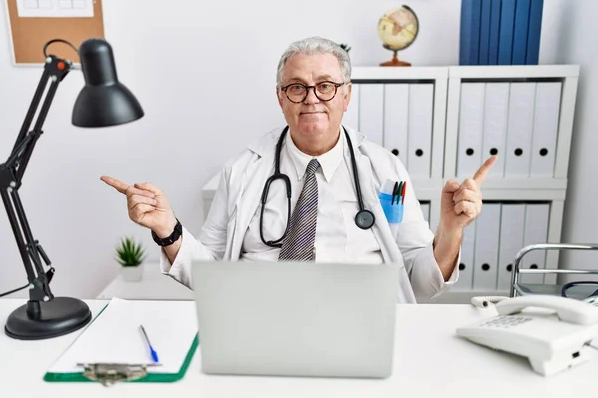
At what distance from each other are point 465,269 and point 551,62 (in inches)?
38.7

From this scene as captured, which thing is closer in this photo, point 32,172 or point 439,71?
point 439,71

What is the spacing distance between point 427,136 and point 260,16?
92cm

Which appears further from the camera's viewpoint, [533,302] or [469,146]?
[469,146]

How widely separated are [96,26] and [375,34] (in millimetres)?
1242

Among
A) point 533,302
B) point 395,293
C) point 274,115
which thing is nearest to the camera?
point 395,293

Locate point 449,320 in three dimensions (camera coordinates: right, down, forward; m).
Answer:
(0.31, 0.25, 1.09)

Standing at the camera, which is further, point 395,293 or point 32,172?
point 32,172

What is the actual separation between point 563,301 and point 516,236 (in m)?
1.29

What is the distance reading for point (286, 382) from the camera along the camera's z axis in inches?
34.4

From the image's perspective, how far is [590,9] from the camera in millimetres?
2049

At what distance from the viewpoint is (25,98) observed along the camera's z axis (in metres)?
2.49

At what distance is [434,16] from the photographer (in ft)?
7.52

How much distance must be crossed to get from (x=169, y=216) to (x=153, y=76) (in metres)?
1.34

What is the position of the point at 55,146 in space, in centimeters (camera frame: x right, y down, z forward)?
(-116, -25, 253)

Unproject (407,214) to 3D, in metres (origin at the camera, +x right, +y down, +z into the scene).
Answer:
(0.32, 0.05, 1.58)

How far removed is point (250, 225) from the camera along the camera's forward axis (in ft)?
5.09

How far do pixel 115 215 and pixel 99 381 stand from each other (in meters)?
1.82

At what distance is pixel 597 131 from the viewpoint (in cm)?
202

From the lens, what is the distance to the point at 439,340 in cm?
101

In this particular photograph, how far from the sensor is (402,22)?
2.14 m

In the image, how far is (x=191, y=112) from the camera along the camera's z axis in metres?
2.45

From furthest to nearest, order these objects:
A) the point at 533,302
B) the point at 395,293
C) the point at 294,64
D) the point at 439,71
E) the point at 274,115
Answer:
1. the point at 274,115
2. the point at 439,71
3. the point at 294,64
4. the point at 533,302
5. the point at 395,293
